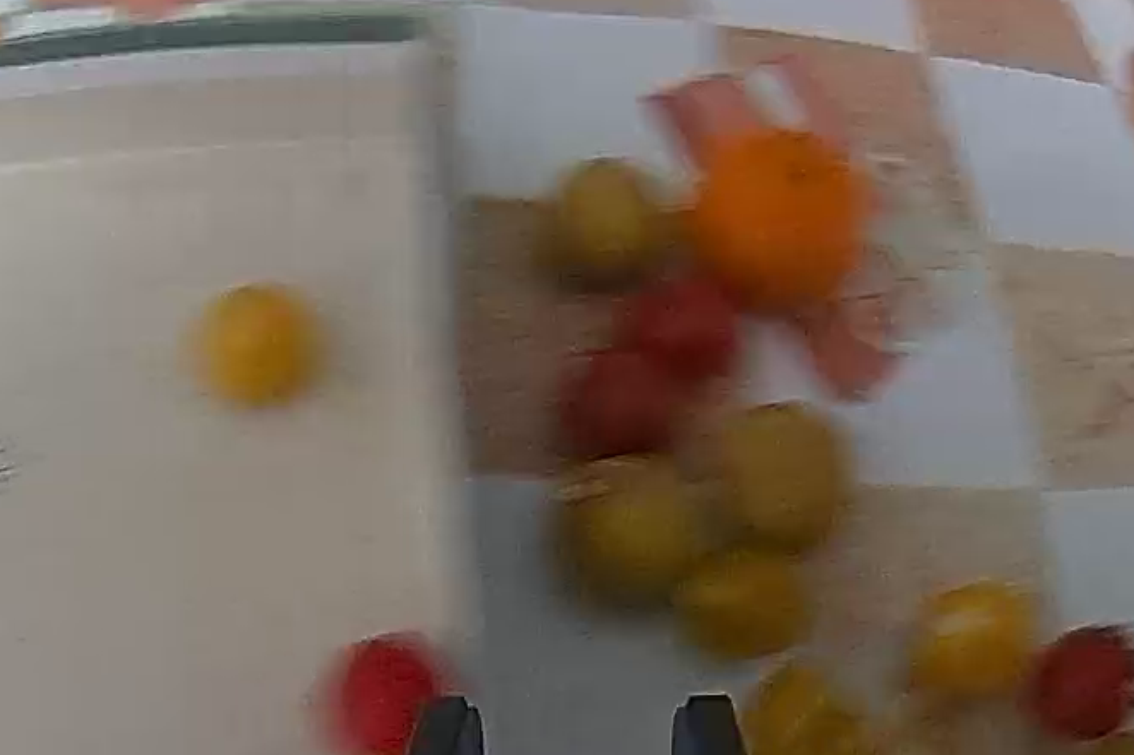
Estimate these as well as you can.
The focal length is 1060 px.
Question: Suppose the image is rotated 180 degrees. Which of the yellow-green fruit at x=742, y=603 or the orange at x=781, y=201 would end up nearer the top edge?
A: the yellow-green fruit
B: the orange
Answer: A: the yellow-green fruit

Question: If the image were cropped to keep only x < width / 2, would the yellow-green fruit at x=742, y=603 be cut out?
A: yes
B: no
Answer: A: yes

